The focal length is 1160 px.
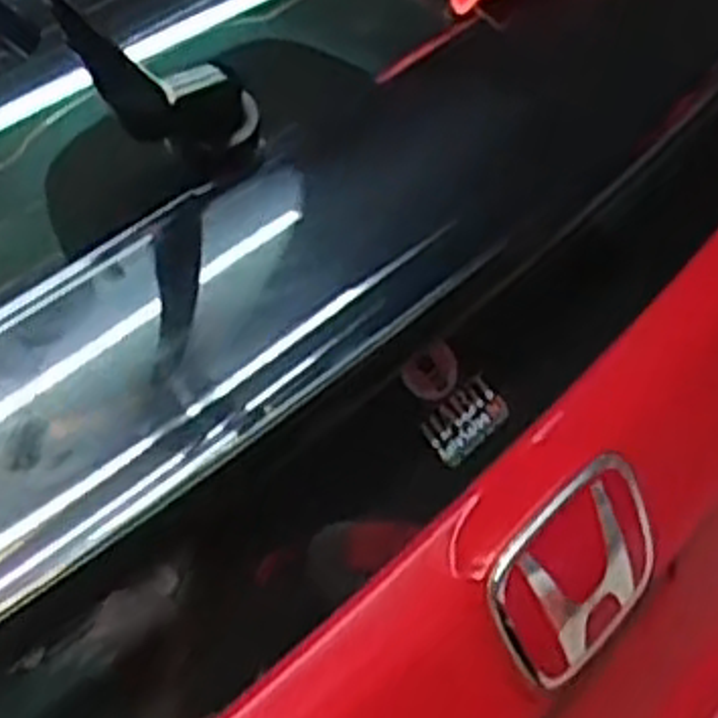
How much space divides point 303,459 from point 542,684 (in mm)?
236

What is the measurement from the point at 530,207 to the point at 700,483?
1.274 ft

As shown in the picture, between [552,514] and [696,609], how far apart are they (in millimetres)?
477

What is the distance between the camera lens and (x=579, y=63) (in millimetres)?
653

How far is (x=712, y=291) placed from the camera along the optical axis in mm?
1118

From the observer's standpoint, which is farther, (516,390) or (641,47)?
(516,390)

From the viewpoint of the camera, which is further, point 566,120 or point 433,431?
point 566,120

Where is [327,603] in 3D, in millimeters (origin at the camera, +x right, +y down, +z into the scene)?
(-20, 161, 785)

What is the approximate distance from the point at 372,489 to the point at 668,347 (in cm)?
30.7

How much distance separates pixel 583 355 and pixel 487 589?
0.807 ft

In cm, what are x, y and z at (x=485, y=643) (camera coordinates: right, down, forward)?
(5.7, 12.7, 52.9)

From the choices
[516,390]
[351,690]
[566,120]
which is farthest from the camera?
[516,390]

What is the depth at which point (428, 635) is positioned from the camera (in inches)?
20.30

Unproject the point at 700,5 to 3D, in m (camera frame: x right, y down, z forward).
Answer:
(0.195, -0.202, 0.645)

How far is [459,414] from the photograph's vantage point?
0.544 metres

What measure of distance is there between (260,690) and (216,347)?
0.785 feet

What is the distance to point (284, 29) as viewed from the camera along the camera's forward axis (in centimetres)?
59.1

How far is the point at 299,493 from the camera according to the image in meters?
0.742

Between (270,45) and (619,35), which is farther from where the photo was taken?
(619,35)

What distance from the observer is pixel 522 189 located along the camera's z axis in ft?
2.111

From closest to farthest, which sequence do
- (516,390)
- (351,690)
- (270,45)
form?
1. (351,690)
2. (270,45)
3. (516,390)

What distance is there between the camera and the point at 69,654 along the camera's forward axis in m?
0.765

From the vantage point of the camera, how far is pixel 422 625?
0.514 meters
